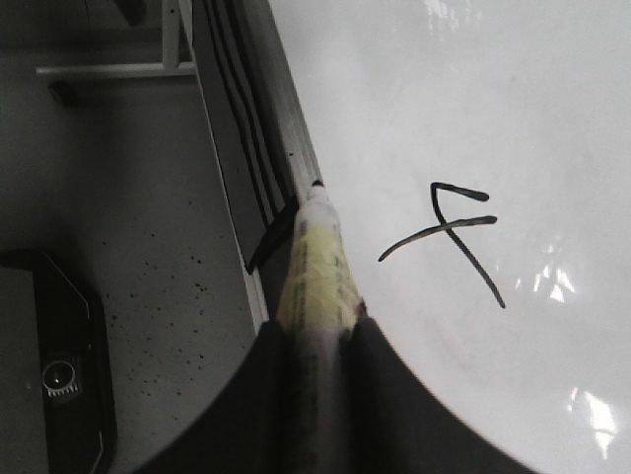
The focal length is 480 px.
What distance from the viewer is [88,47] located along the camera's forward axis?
115.4cm

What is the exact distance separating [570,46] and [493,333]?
0.145 metres

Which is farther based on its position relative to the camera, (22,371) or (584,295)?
(22,371)

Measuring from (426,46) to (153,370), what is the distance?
905 millimetres

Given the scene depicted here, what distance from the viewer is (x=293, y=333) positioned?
0.367 ft

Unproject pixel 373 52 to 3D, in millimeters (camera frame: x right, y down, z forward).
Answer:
(32, -105, 292)

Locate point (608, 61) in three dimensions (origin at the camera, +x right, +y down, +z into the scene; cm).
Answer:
(13.5, -7.7, 22.7)

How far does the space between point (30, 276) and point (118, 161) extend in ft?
1.272

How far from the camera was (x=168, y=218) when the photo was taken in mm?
1100

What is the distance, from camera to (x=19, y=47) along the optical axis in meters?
1.119

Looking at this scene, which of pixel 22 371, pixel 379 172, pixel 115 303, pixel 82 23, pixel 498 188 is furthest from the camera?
pixel 82 23

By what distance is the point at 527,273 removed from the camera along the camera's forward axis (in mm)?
238

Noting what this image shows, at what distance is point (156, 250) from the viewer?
1.070 m

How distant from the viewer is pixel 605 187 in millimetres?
224

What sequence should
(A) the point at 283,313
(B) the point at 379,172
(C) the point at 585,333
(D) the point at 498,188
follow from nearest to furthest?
(A) the point at 283,313, (C) the point at 585,333, (D) the point at 498,188, (B) the point at 379,172

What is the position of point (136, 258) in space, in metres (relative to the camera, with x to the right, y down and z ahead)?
(-0.398, 0.068, 1.054)

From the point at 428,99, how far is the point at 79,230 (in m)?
0.967

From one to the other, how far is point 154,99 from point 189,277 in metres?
0.452

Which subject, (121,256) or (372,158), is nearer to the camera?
(372,158)

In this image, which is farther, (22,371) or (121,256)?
(121,256)

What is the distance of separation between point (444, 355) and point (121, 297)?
90.4cm

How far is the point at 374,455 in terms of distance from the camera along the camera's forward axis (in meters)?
0.076

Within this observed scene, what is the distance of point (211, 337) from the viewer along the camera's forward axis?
1043 mm
